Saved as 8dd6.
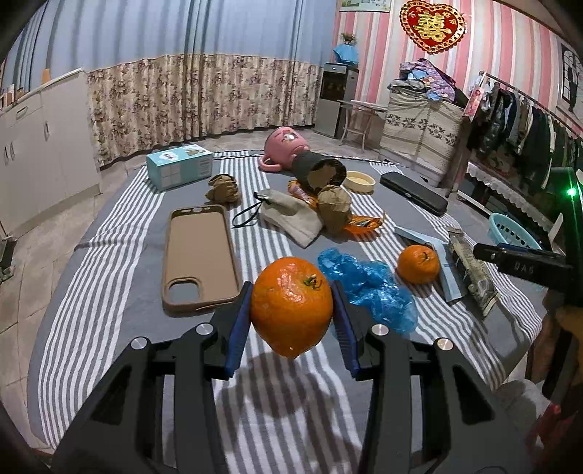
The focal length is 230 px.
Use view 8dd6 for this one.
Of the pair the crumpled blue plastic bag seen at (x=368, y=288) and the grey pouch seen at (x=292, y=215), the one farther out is the grey pouch.
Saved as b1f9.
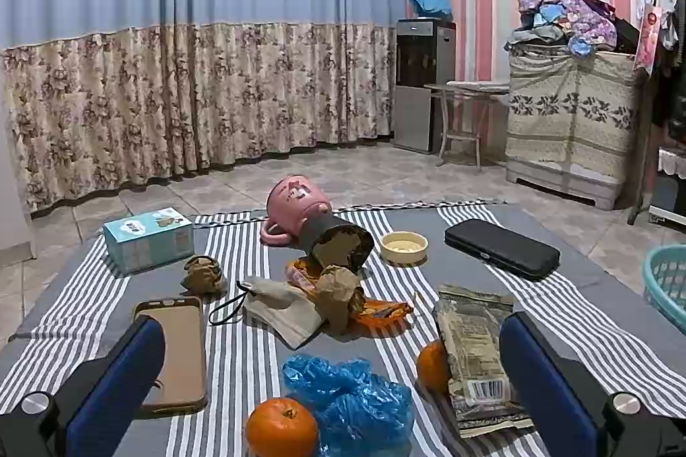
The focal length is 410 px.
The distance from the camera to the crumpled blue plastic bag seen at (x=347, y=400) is 24.9 cm.
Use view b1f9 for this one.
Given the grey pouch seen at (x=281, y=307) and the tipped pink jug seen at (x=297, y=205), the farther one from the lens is the tipped pink jug.
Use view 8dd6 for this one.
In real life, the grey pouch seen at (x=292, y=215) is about 9.4 cm long.
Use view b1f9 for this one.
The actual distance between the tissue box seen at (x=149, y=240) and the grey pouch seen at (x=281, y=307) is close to 20.7 cm.
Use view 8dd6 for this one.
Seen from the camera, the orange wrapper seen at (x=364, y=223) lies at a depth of 28.9 cm.
